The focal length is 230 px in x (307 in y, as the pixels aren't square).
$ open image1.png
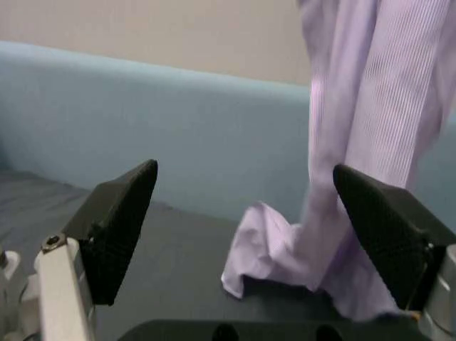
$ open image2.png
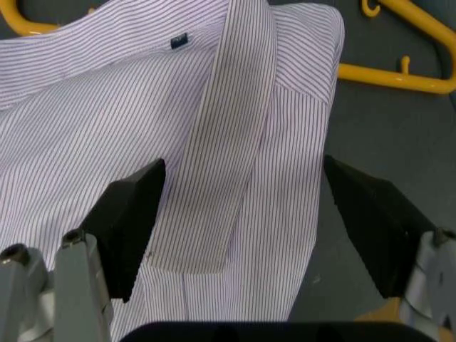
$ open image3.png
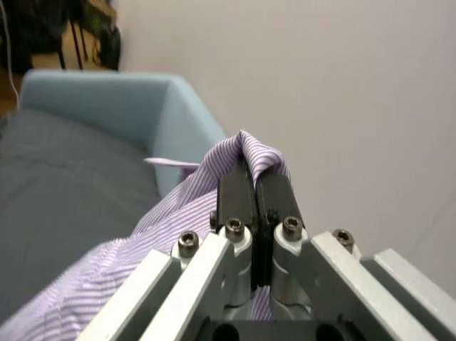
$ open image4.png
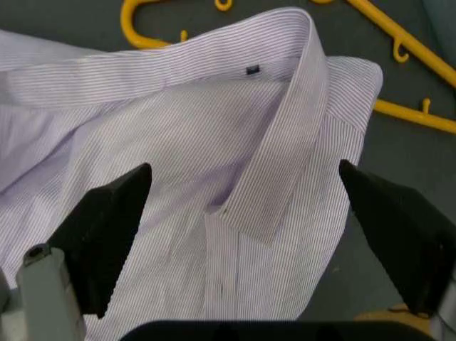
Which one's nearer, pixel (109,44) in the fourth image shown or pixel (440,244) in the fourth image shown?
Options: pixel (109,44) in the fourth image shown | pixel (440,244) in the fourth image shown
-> pixel (440,244) in the fourth image shown
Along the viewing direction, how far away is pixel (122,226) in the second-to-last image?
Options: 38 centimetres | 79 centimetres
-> 79 centimetres
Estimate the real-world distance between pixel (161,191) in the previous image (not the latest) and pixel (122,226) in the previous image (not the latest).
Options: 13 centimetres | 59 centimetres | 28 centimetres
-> 28 centimetres
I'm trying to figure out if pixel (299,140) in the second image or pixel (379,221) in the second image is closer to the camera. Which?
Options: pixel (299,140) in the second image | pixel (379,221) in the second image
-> pixel (379,221) in the second image
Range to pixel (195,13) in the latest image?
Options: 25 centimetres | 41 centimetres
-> 25 centimetres
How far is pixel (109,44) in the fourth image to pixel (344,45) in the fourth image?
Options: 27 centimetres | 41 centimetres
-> 27 centimetres
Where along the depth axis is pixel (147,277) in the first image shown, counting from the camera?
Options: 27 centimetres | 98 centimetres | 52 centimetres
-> 52 centimetres
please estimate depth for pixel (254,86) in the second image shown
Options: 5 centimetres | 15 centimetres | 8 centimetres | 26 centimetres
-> 15 centimetres
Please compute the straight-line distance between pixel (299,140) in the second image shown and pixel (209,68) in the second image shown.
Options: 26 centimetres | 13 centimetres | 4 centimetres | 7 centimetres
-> 7 centimetres
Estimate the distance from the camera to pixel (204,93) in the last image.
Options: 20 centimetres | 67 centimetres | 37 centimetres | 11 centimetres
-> 20 centimetres
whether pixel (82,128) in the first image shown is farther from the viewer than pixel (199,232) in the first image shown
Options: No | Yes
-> Yes
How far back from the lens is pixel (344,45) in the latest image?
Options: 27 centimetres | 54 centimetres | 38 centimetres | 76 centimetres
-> 27 centimetres
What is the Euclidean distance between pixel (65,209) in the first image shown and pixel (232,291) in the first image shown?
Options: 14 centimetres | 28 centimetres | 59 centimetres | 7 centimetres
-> 59 centimetres
